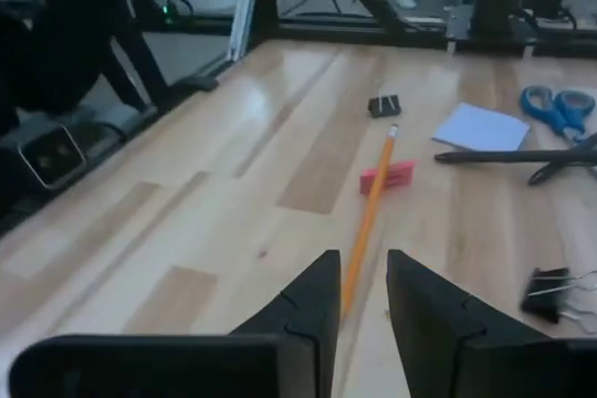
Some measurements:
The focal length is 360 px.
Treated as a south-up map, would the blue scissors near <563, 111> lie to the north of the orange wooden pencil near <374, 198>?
no
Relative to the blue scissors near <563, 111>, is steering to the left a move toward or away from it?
away from
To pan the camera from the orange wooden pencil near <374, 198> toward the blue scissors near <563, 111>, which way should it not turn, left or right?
left
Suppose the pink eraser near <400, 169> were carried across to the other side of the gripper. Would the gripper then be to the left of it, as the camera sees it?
no
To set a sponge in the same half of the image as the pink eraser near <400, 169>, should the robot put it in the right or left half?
right
